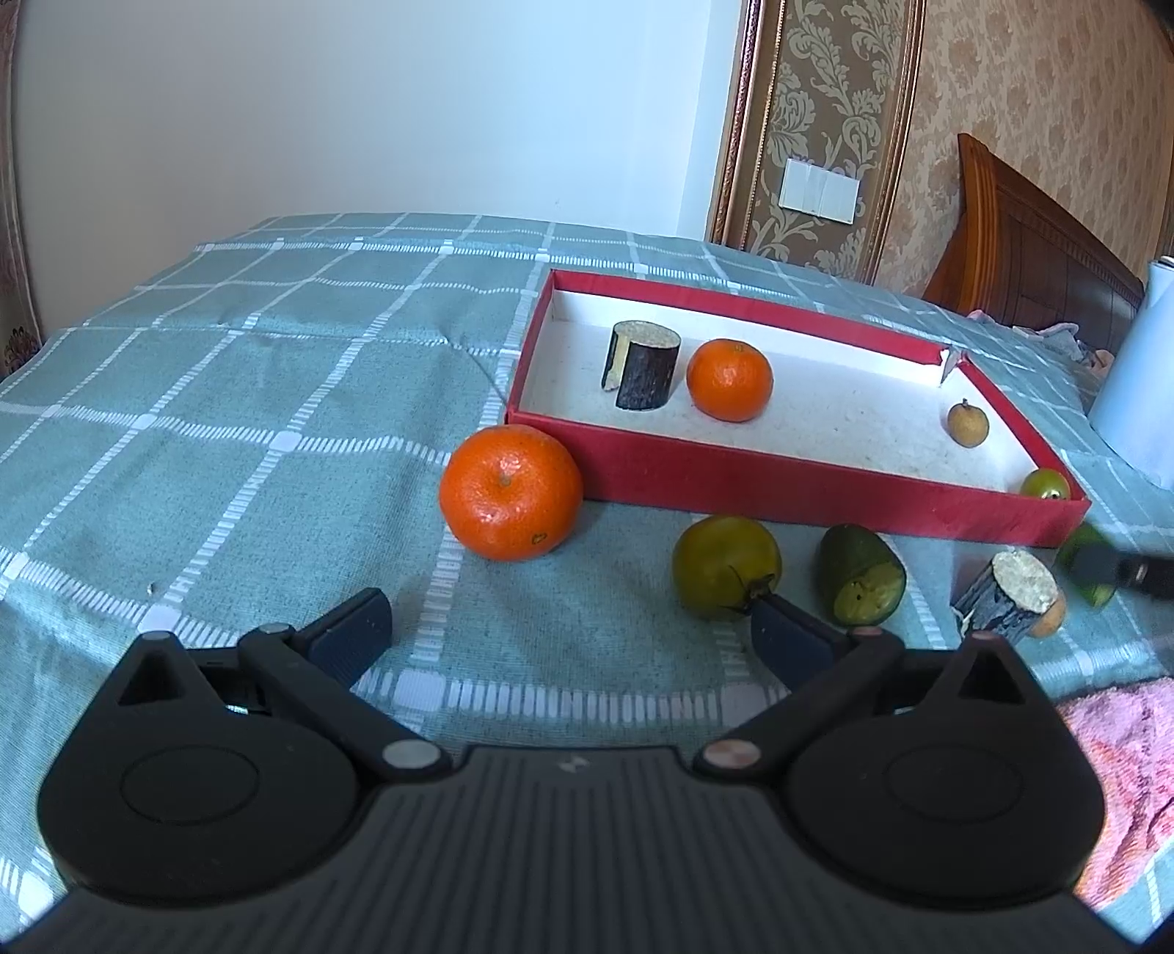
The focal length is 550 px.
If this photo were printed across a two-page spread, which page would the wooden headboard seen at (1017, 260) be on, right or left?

right

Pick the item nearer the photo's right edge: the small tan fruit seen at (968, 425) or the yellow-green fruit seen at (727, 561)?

the small tan fruit

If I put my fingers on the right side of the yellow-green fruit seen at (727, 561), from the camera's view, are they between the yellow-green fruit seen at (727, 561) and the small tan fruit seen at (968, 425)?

yes

